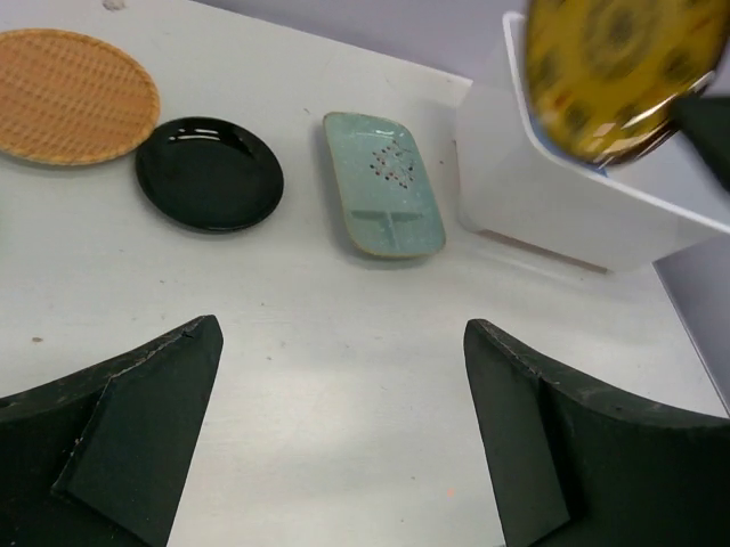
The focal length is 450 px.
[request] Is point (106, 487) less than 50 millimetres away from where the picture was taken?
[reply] No.
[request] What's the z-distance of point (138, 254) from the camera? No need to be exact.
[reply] 417 millimetres.
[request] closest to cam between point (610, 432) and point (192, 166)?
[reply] Point (610, 432).
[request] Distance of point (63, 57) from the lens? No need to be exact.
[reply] 467 millimetres.
